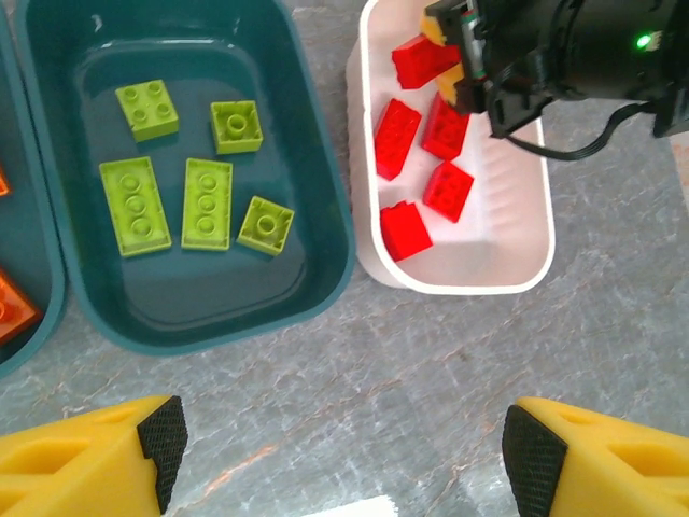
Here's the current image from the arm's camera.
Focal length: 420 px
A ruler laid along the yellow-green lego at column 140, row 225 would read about 6.5 cm.
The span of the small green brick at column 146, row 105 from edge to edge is 3.2 cm.
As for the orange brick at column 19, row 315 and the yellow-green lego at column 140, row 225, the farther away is the yellow-green lego.
